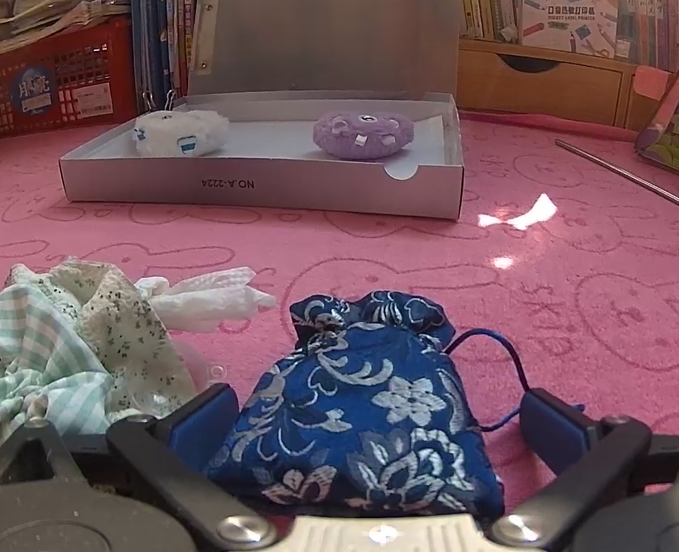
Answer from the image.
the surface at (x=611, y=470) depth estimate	6.6 centimetres
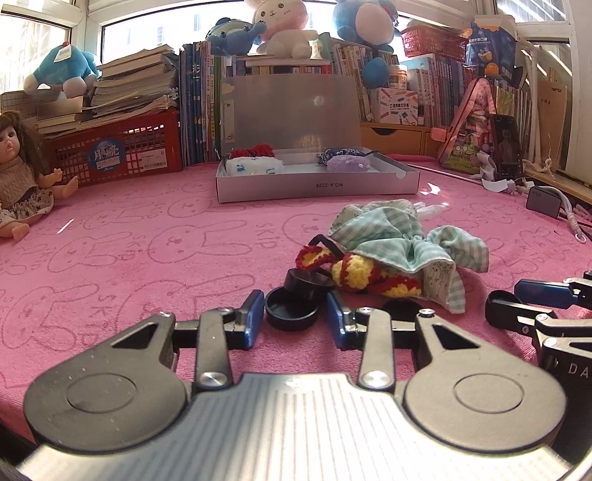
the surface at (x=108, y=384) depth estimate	4.9 centimetres
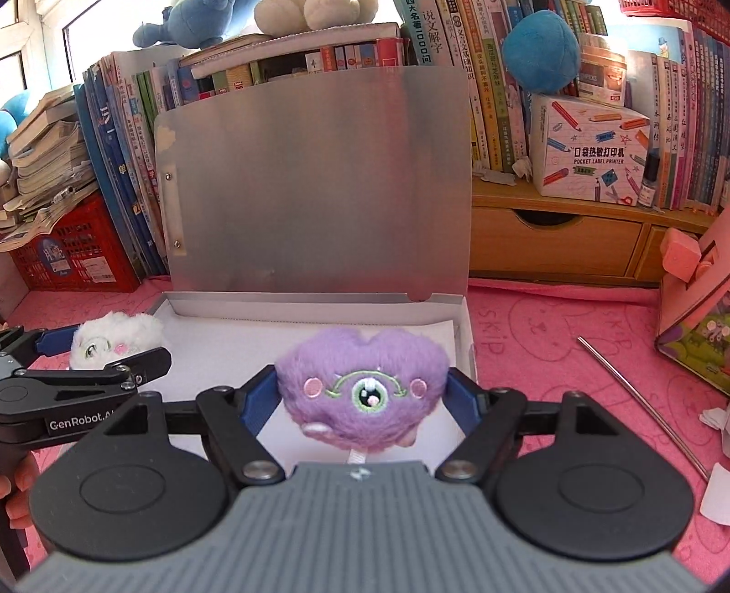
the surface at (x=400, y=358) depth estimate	12.4 centimetres
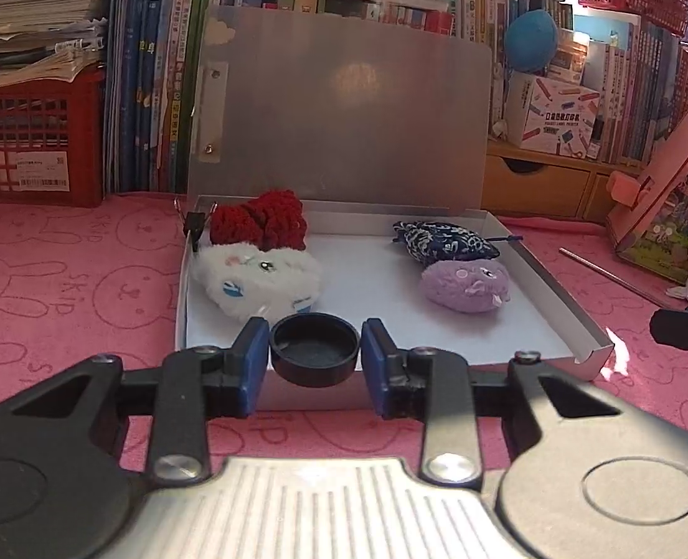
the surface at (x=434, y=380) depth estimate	9.5 centimetres
